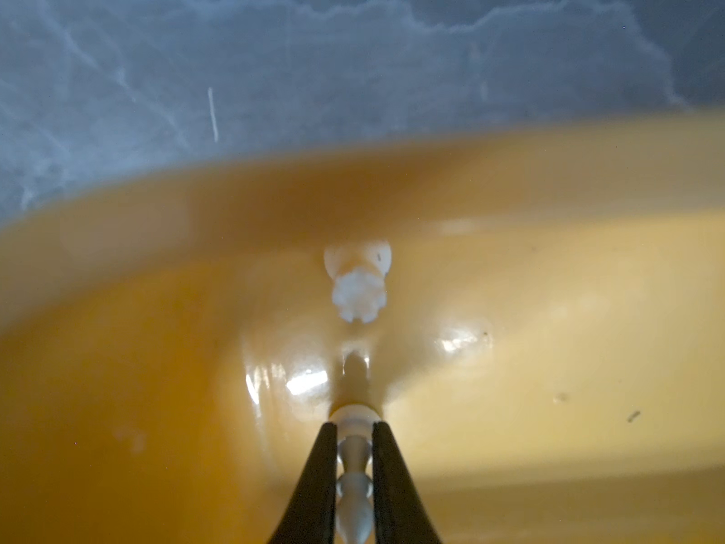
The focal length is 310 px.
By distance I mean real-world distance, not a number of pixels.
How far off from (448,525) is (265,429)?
0.276ft

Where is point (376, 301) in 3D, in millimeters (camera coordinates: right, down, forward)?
(4, 8, 89)

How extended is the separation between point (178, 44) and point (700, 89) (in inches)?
5.06

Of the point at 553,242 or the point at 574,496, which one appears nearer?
the point at 553,242

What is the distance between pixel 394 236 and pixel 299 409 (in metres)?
0.064

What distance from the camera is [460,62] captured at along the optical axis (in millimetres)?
73

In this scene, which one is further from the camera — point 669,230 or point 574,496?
point 574,496

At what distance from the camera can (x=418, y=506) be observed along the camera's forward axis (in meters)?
0.064

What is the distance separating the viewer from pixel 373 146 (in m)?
0.079

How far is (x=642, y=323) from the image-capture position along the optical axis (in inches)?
3.82

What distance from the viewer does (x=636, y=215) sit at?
0.086 m

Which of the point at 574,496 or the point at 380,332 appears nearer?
the point at 380,332

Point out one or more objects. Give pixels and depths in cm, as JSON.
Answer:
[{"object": "bishop", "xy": [355, 490], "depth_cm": 8.2}]

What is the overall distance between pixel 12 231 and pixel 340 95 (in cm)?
9.7

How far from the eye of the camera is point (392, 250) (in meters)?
0.087

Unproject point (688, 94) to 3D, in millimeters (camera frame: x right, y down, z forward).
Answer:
(82, -42, 78)

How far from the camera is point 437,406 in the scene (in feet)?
0.347

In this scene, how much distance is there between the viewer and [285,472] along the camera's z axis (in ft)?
0.367
